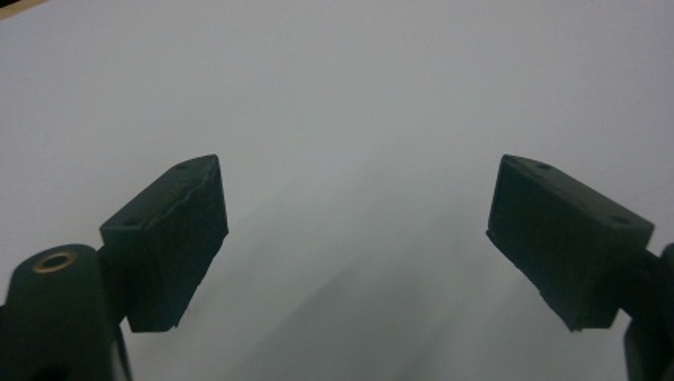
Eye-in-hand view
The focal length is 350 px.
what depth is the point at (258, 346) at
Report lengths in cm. 11.5 cm.
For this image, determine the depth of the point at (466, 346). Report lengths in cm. 10.7 cm.
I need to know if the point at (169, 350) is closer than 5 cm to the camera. No.
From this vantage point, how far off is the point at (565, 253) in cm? 7.5 cm.
